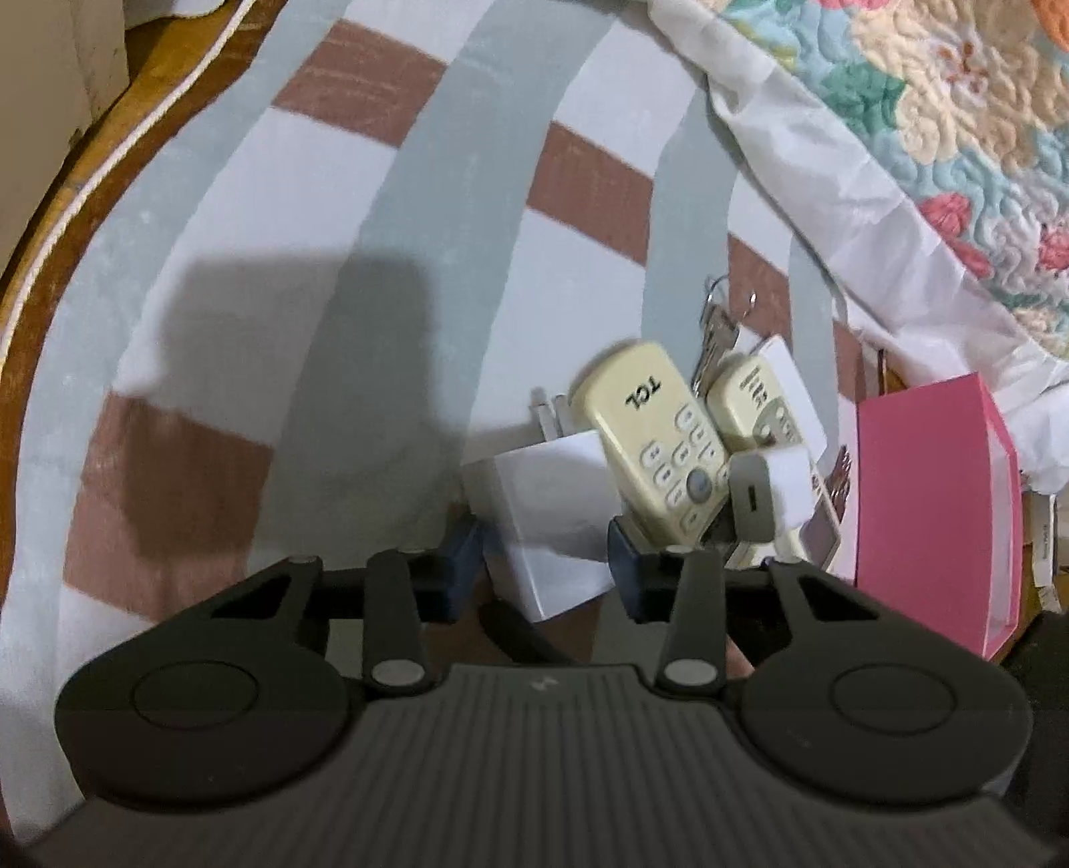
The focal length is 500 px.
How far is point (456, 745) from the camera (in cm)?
4.6
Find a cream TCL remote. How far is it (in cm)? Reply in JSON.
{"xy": [659, 435], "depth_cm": 20.7}
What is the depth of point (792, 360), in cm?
28.9
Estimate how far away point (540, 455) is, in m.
0.16
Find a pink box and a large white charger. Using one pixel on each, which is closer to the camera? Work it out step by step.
Pink box: at (936, 508), depth ≈ 25.7 cm
Large white charger: at (543, 515), depth ≈ 15.7 cm
Compare the depths: 15.7 < 25.7
Answer: large white charger
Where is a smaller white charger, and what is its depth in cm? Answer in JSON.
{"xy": [769, 495], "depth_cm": 20.3}
